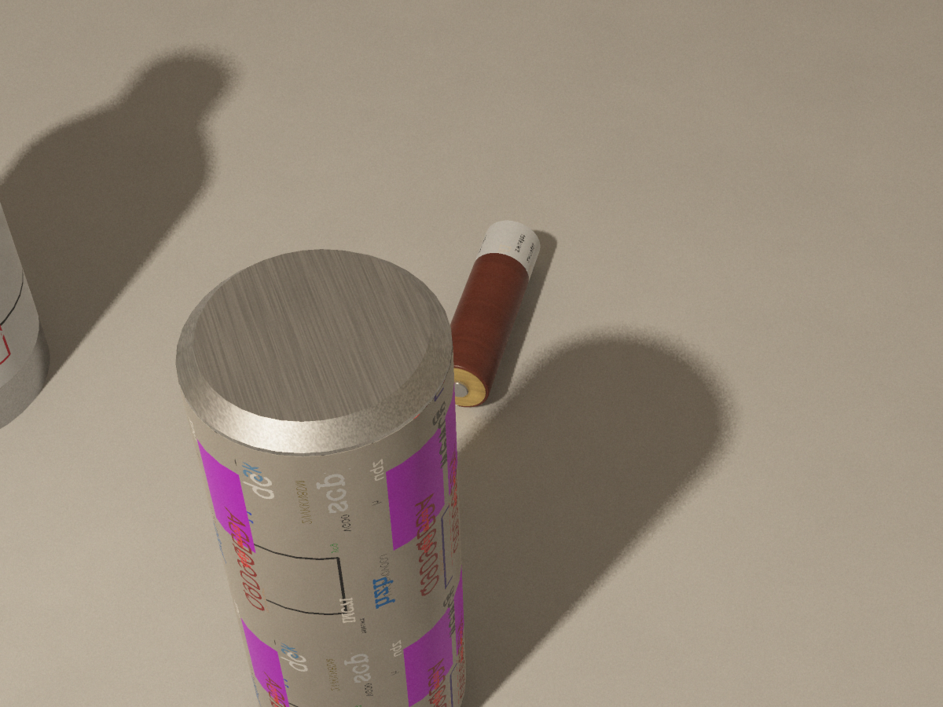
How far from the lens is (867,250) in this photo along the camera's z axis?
485mm

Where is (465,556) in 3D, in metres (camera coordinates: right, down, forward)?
(-0.002, 0.056, 0.406)

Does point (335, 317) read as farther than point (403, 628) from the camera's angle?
No

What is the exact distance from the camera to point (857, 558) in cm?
40.3

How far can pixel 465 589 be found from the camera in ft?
1.308

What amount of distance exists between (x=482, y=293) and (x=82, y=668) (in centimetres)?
15.9

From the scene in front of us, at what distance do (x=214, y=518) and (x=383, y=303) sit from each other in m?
0.060

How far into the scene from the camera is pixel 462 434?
0.435 m

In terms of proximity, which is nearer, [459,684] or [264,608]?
[264,608]

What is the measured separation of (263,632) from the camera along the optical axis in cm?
32.0

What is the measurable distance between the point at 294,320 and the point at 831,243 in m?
0.258

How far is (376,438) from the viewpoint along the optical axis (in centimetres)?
26.7

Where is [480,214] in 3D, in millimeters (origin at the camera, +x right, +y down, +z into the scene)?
(3, -47, 500)

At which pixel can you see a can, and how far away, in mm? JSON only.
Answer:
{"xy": [332, 477], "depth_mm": 271}

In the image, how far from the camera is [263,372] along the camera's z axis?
0.273 metres

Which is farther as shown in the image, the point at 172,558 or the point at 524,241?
the point at 524,241

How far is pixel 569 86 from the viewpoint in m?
0.547
